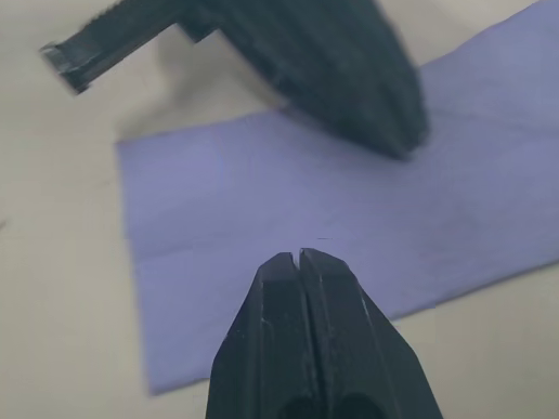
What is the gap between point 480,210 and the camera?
0.373 feet

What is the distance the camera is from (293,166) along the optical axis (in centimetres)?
12.8

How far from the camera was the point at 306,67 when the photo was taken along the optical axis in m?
0.115

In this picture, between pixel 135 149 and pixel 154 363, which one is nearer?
pixel 154 363

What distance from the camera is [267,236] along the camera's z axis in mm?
116

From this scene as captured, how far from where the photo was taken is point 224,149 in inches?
5.29

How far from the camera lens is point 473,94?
5.27 inches

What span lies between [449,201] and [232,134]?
68mm

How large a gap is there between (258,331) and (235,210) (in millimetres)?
60

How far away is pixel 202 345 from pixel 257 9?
88 mm

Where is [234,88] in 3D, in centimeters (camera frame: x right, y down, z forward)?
(-1.6, -4.2, 14.6)

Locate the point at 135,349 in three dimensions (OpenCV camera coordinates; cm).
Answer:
(-3.6, 3.5, 10.3)

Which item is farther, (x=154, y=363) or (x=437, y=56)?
(x=437, y=56)

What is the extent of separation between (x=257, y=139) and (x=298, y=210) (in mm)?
30

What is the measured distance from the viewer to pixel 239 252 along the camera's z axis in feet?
0.375

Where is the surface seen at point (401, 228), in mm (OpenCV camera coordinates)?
(32, 5, 114)

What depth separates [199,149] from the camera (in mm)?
136

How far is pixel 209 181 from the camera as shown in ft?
0.422

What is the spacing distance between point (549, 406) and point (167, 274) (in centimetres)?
9.4

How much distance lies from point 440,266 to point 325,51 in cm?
6.3
